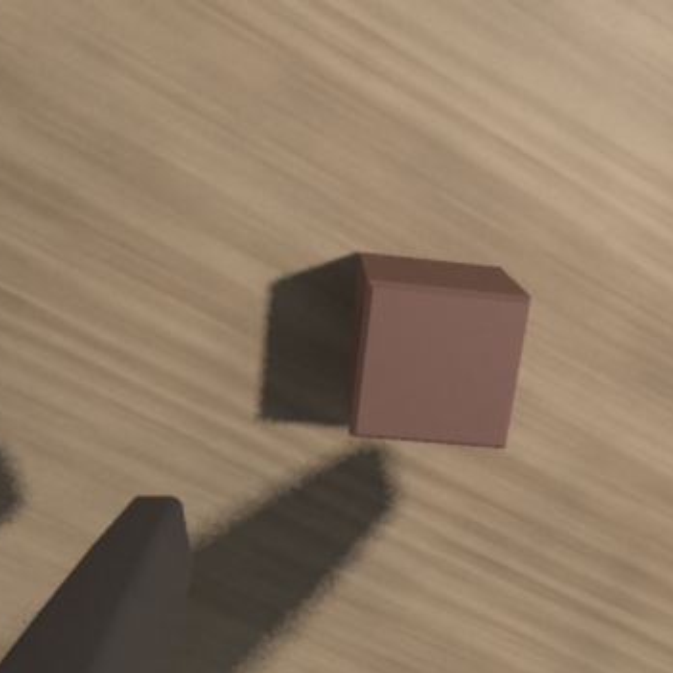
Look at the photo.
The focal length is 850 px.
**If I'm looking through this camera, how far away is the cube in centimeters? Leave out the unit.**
17.1

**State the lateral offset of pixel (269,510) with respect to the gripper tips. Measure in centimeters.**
left by 4.1

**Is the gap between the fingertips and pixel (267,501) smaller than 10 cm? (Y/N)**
Y

